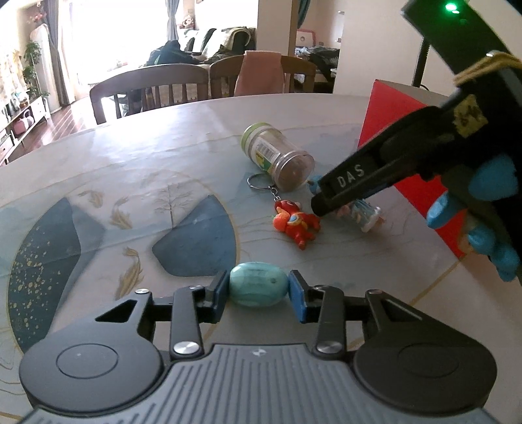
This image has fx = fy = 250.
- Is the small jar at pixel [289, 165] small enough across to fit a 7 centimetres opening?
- yes
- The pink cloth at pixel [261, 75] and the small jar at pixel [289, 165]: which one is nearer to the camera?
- The small jar.
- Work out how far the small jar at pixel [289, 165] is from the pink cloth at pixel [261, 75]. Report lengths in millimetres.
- Roughly 785 millimetres in a straight line.
